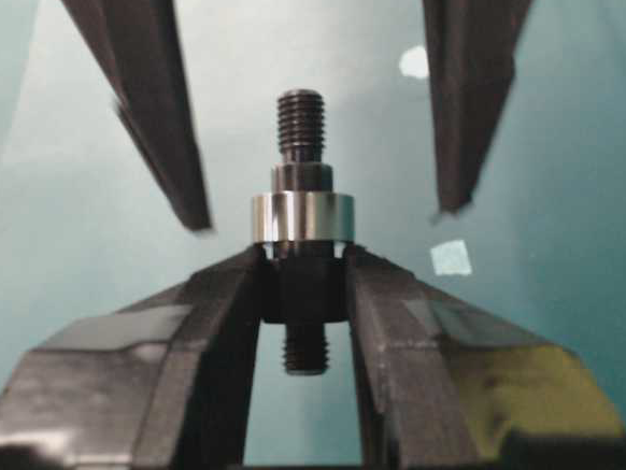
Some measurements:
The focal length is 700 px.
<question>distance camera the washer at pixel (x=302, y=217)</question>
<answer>about 156 mm</answer>
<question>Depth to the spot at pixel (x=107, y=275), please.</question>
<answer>about 242 mm</answer>
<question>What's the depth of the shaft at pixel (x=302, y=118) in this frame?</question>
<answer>about 160 mm</answer>
